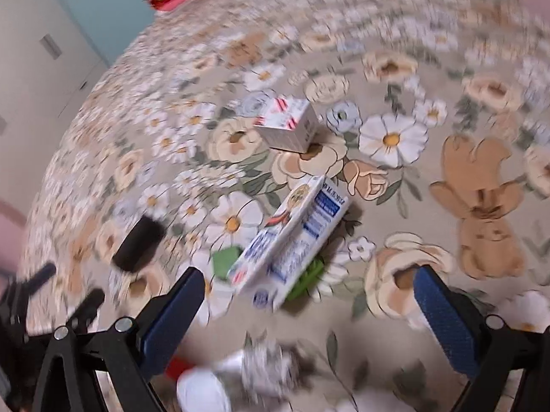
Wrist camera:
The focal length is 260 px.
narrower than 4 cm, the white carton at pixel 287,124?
No.
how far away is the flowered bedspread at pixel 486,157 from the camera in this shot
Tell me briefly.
It's 22.9 cm away.
